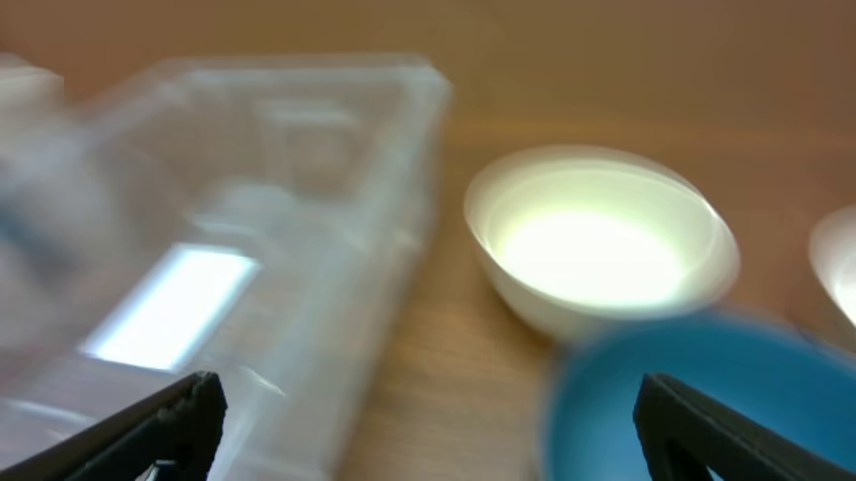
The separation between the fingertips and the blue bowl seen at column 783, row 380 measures 22.9 centimetres.
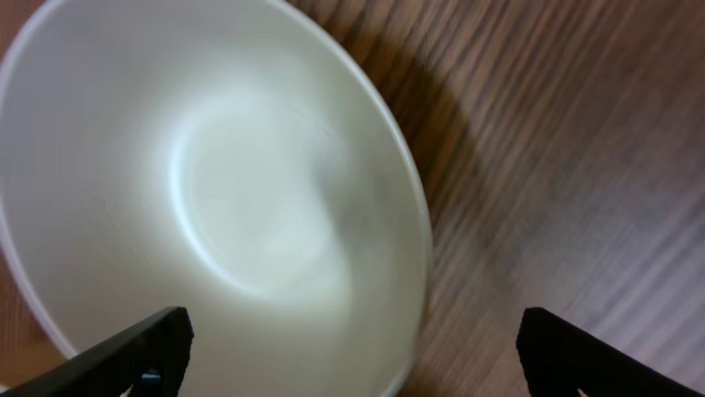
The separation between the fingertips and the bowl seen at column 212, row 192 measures 13.3 centimetres.
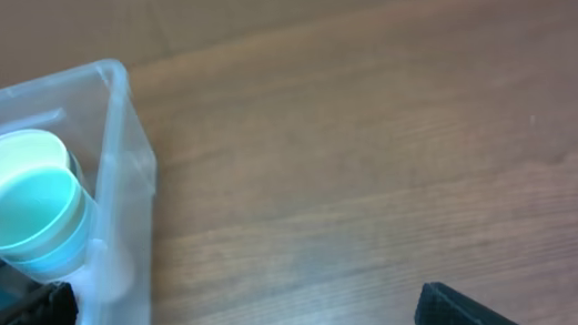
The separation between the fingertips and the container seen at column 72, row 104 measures 40.8 centimetres.
